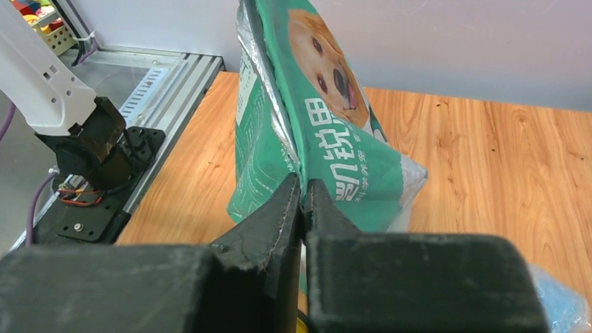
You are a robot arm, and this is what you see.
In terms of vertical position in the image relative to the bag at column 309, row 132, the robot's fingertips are further down.
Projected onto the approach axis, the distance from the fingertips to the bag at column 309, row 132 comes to 0.036 m.
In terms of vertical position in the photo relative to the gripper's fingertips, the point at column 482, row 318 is further down.
